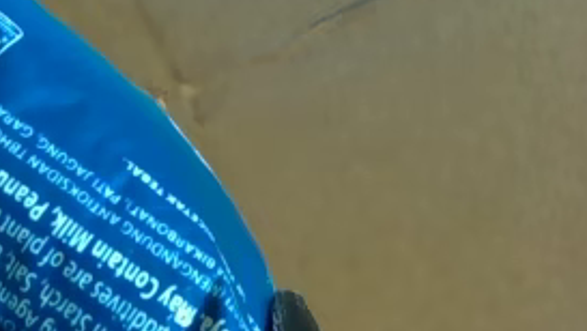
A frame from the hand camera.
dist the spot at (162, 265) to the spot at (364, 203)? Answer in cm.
16.6 centimetres
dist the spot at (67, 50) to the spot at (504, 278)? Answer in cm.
21.4 centimetres
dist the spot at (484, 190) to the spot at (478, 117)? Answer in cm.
3.0 centimetres
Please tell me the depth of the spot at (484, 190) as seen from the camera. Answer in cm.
23.0 centimetres
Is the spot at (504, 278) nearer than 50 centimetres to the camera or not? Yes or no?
Yes
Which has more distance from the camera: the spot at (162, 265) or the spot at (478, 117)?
The spot at (478, 117)
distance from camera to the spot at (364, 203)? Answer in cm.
23.6 centimetres
